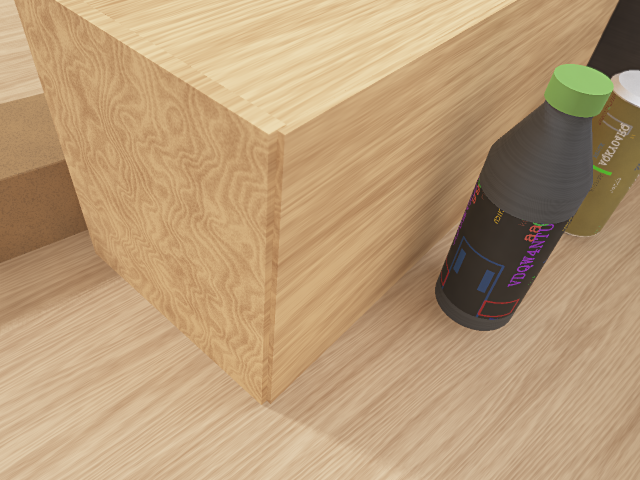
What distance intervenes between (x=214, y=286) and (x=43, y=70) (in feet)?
0.49

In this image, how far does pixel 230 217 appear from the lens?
0.768 feet

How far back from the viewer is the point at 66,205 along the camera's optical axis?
0.39 metres

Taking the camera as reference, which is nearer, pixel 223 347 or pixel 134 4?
pixel 134 4

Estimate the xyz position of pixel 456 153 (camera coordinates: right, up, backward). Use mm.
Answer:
(90, 57, -353)

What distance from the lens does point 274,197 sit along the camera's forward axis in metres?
0.21

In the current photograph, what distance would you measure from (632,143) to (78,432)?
0.42 meters

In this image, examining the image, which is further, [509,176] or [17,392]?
[17,392]

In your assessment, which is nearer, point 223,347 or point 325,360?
point 223,347

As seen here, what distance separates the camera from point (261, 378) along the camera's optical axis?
31.0cm

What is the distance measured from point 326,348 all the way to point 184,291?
0.346 feet

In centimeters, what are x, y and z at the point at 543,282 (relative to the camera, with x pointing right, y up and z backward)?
(17.8, -3.4, -42.7)

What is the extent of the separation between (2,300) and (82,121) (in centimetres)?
16.1

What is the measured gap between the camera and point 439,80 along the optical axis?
0.870 ft

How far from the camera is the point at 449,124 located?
1.022ft

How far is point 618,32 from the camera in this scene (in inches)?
22.81

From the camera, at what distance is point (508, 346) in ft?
1.25
